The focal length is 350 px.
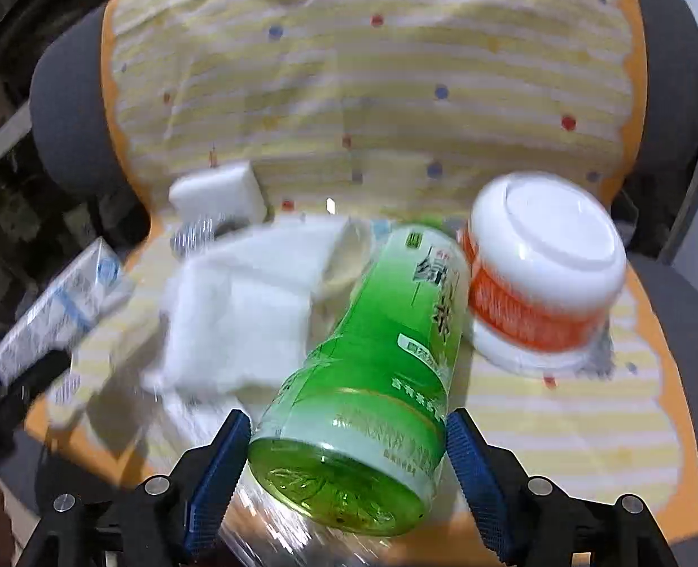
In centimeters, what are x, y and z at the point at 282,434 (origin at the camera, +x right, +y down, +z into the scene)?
(-1.8, 4.1, 8.9)

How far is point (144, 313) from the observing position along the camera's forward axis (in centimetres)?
30.6

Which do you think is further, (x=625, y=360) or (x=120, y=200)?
(x=120, y=200)

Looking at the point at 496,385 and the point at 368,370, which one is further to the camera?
the point at 496,385

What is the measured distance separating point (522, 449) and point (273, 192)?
0.351 m

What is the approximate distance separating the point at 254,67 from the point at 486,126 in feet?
0.740

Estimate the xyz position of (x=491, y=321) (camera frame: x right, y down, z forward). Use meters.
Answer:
(0.093, 0.023, 0.214)

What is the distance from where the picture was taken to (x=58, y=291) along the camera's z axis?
0.152 m

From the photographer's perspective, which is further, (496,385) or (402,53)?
(402,53)

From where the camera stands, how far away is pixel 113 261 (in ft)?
0.598

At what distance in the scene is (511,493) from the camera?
6.5 centimetres

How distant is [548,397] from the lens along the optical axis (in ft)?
0.636

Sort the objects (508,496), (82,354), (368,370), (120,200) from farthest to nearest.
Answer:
1. (120,200)
2. (82,354)
3. (368,370)
4. (508,496)

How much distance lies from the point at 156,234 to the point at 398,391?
448 mm

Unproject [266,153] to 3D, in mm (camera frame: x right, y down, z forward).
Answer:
(-87, -140, 347)

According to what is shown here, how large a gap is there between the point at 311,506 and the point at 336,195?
0.322m

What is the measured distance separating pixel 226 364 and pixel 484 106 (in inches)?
11.66

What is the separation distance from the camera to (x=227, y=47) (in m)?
0.275

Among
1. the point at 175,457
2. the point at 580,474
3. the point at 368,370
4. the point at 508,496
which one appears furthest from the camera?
the point at 175,457

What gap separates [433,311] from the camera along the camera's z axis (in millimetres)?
148

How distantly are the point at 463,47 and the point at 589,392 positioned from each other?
11.41 inches

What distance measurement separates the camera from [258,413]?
0.667ft

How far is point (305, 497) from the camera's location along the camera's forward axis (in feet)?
0.327
